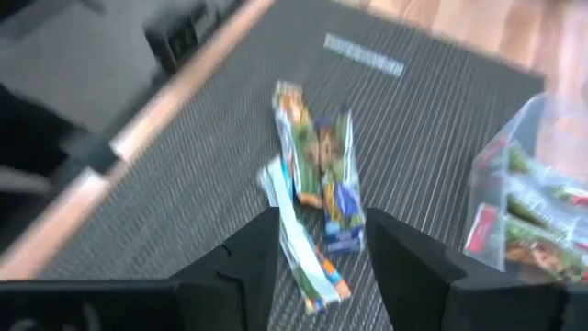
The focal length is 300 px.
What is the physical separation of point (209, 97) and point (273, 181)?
0.132 m

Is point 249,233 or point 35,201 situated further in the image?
point 35,201

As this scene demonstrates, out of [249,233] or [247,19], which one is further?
[247,19]

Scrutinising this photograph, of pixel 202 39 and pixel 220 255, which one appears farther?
pixel 202 39

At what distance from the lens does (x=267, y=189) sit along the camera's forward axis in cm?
27.2

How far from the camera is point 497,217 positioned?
0.246 metres

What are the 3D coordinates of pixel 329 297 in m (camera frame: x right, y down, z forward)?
(0.026, 0.099, 0.228)

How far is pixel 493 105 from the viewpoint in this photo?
0.348m

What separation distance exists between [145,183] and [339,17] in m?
0.319

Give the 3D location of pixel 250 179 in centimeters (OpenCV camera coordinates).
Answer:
(-4.3, 1.2, 28.7)

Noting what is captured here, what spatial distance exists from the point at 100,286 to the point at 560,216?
0.330m

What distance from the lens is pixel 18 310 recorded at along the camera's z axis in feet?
0.119

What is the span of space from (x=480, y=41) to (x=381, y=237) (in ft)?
1.389

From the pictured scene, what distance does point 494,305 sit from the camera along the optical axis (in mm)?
47

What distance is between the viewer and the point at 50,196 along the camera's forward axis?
0.881 feet

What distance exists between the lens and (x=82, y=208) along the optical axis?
26.6 centimetres

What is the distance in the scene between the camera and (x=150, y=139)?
0.301 meters

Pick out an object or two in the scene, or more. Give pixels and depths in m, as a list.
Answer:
- bars (316, 188): 0.260 m
